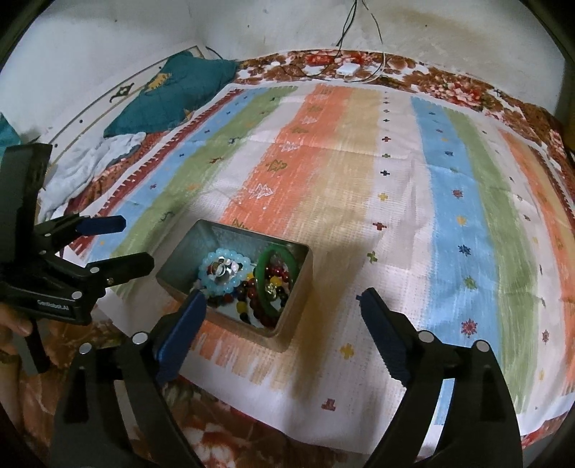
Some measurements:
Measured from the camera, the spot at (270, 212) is 13 in away.
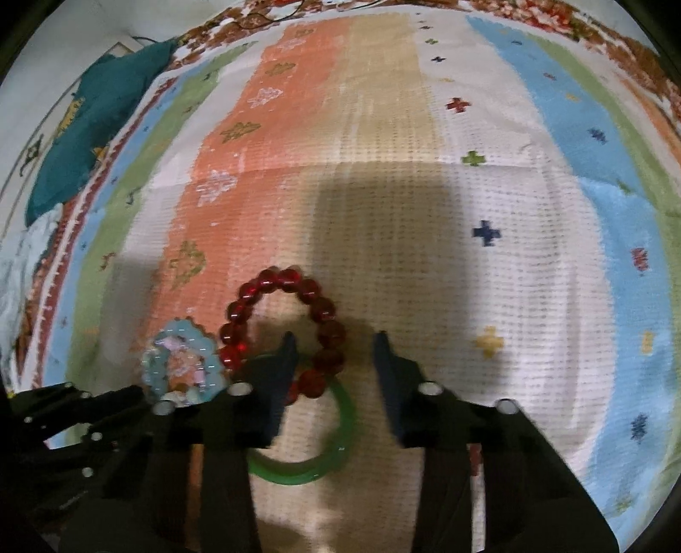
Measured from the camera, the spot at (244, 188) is 7 in away.
